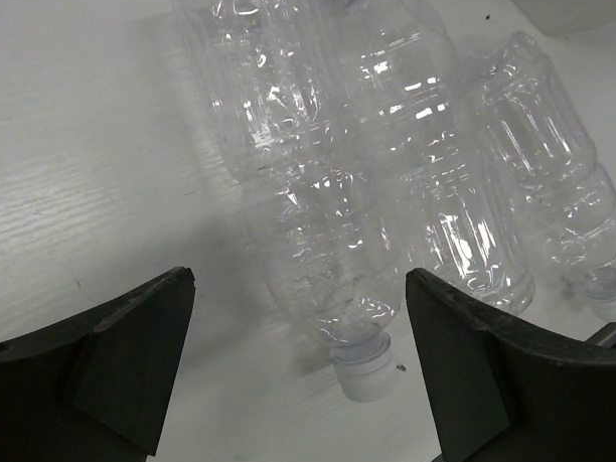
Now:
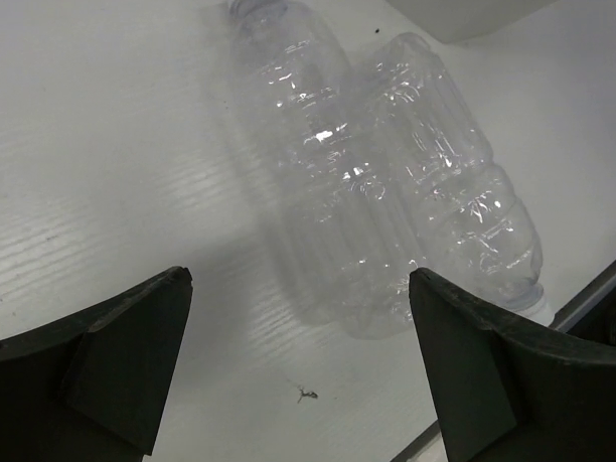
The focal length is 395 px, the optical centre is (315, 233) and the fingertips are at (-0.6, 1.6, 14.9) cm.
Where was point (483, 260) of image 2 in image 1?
[583, 258]
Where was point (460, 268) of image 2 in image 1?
[559, 265]
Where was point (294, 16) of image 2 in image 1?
[403, 5]
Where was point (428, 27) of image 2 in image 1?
[533, 17]
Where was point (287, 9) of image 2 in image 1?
out of view
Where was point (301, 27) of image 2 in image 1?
[410, 18]
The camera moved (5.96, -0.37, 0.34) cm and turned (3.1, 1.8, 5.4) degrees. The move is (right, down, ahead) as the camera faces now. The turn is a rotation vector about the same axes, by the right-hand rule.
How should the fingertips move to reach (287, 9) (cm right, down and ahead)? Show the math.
Same point in image 1: out of view, so can't triangulate
Estimated depth ≈ 25.7 cm
Right of the camera = (x − centre x) × depth / focal length = (287 − 315) × 25.7 / 395 = -1.8 cm
Down from the camera = (y − centre y) × depth / focal length = (9 − 233) × 25.7 / 395 = -14.6 cm
From the fingertips = (right, down, depth) − fingertips = (-1.8, -14.6, 25.7) − (-0.6, 1.6, 14.9) = (-1.2, -16.2, 10.8) cm
Between the fingers? no
